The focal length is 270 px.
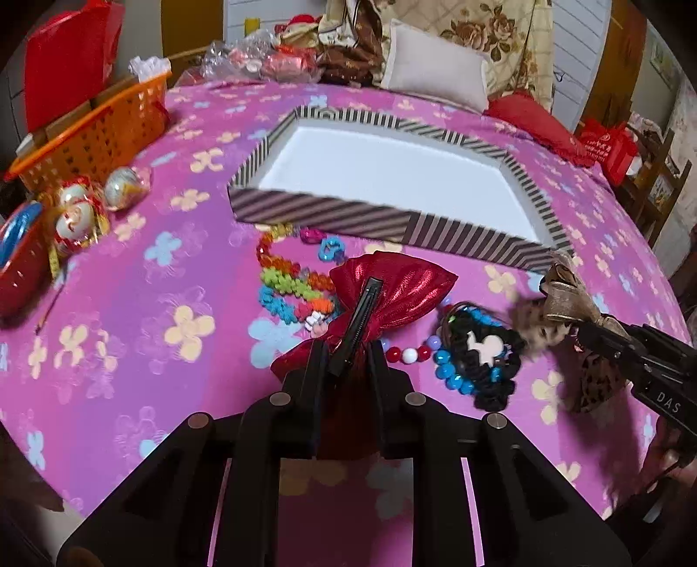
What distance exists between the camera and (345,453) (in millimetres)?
106

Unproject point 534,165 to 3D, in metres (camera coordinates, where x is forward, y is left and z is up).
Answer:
(0.427, -0.406, 0.258)

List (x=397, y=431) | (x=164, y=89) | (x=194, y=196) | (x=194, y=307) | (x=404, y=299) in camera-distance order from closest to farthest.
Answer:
1. (x=397, y=431)
2. (x=404, y=299)
3. (x=194, y=307)
4. (x=194, y=196)
5. (x=164, y=89)

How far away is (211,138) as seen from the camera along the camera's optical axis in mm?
330

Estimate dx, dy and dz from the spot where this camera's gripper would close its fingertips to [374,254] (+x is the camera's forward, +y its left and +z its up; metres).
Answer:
(0.022, -0.017, 0.052)

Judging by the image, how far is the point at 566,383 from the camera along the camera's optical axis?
0.508ft

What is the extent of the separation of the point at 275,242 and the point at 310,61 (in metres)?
0.83

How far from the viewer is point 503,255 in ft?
0.69

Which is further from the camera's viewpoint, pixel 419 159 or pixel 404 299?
pixel 419 159

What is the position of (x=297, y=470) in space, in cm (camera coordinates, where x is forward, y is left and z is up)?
(11.7, 2.5, -9.8)

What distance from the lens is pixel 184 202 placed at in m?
0.23

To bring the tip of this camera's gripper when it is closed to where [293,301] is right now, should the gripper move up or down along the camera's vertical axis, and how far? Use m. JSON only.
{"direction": "up", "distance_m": 0.024}

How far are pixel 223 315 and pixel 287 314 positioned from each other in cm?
4.5

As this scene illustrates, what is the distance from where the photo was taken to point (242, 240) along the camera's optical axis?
0.686 feet

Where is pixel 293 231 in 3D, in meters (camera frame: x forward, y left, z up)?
(0.214, 0.042, 0.044)

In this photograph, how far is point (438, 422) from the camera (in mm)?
64

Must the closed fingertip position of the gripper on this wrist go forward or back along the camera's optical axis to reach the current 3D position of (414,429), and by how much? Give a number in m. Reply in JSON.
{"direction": "back", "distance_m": 0.063}

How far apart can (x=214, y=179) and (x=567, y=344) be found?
1.303 ft

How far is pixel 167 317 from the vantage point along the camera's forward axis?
0.524 ft

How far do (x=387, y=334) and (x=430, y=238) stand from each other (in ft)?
0.29

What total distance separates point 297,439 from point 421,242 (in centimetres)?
18.6

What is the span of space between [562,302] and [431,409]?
0.14 m

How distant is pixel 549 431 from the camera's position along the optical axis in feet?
0.43

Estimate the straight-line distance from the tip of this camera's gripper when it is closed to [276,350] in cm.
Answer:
5.0

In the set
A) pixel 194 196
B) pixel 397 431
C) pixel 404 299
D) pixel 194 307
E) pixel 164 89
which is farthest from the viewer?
pixel 164 89

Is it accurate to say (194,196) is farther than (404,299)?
Yes

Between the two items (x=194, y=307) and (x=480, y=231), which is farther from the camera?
(x=480, y=231)
